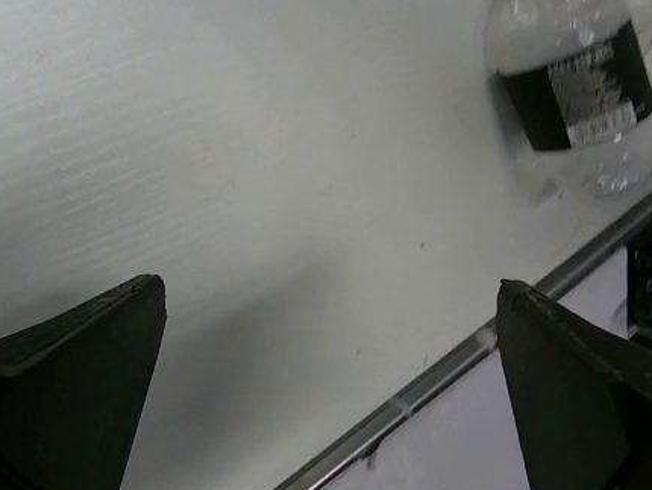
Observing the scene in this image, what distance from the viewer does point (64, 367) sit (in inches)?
4.01

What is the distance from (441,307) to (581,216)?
4.79 inches

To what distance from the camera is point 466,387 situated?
13.04 inches

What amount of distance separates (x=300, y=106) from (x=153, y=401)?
128 millimetres

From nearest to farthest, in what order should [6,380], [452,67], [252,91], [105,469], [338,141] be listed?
1. [6,380]
2. [105,469]
3. [252,91]
4. [338,141]
5. [452,67]

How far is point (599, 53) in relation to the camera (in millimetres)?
248

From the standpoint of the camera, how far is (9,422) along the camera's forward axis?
8.7cm

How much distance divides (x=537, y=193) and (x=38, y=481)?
0.971ft

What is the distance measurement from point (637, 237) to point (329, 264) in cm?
24.5

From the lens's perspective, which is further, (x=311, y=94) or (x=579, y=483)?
(x=311, y=94)

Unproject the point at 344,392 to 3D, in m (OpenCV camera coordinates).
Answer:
(0.009, 0.070, 0.286)

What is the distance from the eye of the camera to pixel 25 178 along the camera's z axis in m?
0.19

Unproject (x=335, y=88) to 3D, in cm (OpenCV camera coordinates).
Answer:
(0.4, -6.5, 24.4)

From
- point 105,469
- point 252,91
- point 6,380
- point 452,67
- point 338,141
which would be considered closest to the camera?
point 6,380

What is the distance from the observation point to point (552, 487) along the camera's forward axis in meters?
0.11

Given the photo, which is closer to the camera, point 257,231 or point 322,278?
point 257,231

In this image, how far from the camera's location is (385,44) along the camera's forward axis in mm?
252

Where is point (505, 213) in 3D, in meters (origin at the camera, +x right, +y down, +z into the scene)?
(0.098, -0.017, 0.321)

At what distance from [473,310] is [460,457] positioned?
0.09 meters

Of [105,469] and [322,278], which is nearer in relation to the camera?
[105,469]

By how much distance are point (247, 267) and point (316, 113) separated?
6.8cm

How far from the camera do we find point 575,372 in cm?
9.6

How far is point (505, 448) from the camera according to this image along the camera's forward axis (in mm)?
366
